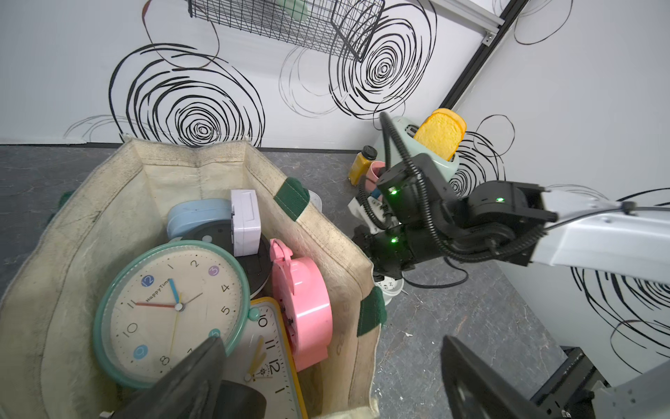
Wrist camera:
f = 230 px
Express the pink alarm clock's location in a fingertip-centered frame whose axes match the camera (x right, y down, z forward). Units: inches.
(-1.3, 0.7, 5.5)
